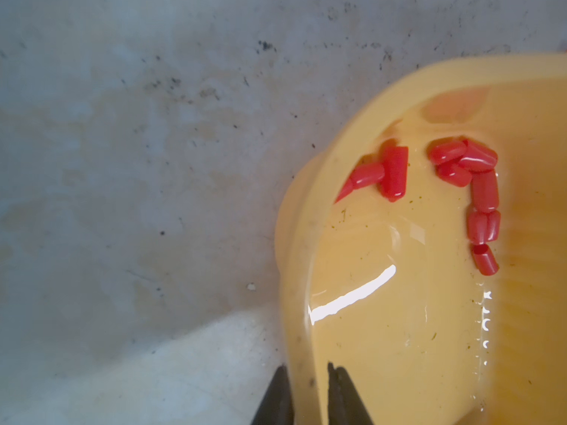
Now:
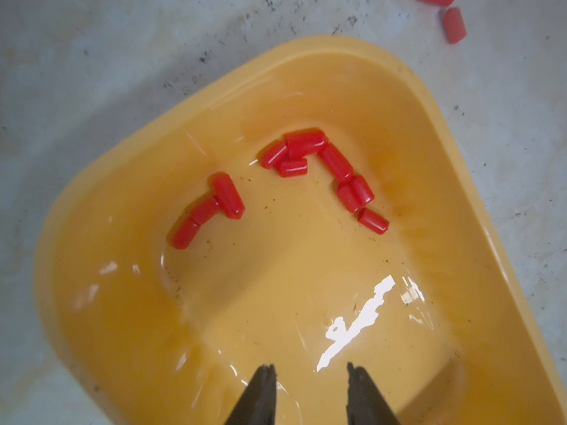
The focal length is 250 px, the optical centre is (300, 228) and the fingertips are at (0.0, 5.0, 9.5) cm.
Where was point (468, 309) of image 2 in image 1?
[536, 371]
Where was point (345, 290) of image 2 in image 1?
[431, 317]
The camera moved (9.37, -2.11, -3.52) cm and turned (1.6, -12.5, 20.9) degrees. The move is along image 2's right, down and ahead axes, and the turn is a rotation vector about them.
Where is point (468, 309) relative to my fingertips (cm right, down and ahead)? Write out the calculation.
In image 1: (536, 371)
Lens distortion: small
With the camera's turn undone = (536, 371) rotated by (-1.6, 12.5, -20.9) degrees = (730, 290)
Disparity in x = 730 − 468 = 262 px
Pixels from centre = 730 − 300 = 430 px
Depth = (focal length × move right − pixels from centre × move ahead) / disparity = (250 × 9.37 − 430 × (-3.52)) / 262 = (2342.5 − (-1513.6)) / 262 = 3856.1 / 262 = 14.7 cm
Right of the camera ≈ 9.8 cm
Down from the camera ≈ 4.5 cm
From the fingertips = (right, down, depth) − fingertips = (9.8, 4.5, 14.7) − (0.0, 5.0, 9.5) = (9.8, -0.5, 5.2) cm
Would the fingertips close on that exact spot? no
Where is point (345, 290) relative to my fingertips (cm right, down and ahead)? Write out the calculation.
In image 1: (431, 317)
Lens distortion: small
With the camera's turn undone = (431, 317) rotated by (-1.6, 12.5, -20.9) degrees = (542, 268)
Disparity in x = 542 − 345 = 197 px
Pixels from centre = 542 − 300 = 242 px
Depth = (focal length × move right − pixels from centre × move ahead) / disparity = (250 × 9.37 − 242 × (-3.52)) / 197 = (2342.5 − (-851.84)) / 197 = 3194.34 / 197 = 16.2 cm
Right of the camera ≈ 2.9 cm
Down from the camera ≈ 3.8 cm
From the fingertips = (right, down, depth) − fingertips = (2.9, 3.8, 16.2) − (0.0, 5.0, 9.5) = (2.9, -1.2, 6.7) cm
Would the fingertips close on that exact spot? no
